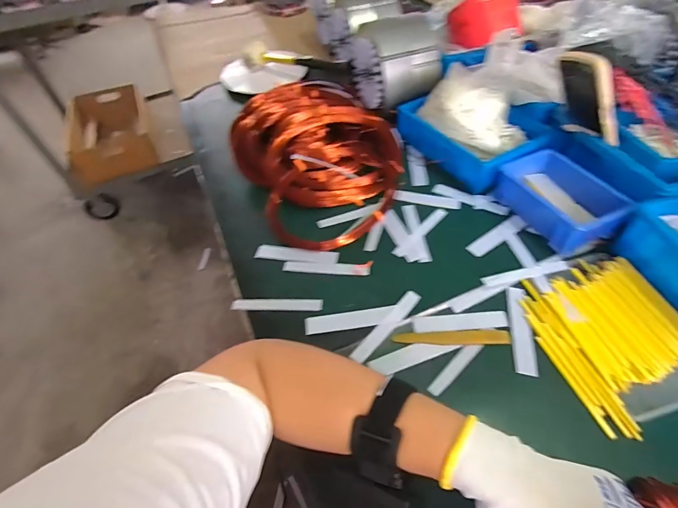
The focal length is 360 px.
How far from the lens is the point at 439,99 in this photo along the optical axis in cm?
56.7

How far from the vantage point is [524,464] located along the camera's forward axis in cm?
22.4

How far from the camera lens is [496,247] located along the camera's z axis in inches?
18.97

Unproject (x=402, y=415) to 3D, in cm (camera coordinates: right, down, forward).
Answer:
(4.4, 11.3, 25.4)

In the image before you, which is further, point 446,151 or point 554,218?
point 446,151

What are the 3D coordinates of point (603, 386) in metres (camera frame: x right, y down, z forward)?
(0.269, 0.135, 0.369)

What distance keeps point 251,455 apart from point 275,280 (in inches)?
10.19

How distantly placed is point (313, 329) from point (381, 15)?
634 millimetres

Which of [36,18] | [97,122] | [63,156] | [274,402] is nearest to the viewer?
[274,402]

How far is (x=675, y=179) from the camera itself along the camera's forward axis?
46.8cm

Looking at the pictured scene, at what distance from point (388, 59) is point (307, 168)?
22.3 cm

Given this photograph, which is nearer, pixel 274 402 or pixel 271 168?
pixel 274 402

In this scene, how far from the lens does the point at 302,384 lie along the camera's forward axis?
0.292 meters

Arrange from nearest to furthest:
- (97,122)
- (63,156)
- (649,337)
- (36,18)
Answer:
(649,337) → (36,18) → (63,156) → (97,122)

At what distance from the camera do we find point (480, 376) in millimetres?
390

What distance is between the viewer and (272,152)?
0.580 metres

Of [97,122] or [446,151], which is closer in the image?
[446,151]

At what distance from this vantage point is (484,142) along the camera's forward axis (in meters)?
0.561

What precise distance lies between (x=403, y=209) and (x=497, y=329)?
8.41 inches

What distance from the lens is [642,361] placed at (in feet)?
1.224

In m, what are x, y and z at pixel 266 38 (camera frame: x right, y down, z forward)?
(-0.209, -0.623, 1.046)

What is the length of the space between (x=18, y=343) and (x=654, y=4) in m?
2.121

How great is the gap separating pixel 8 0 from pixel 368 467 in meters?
1.649
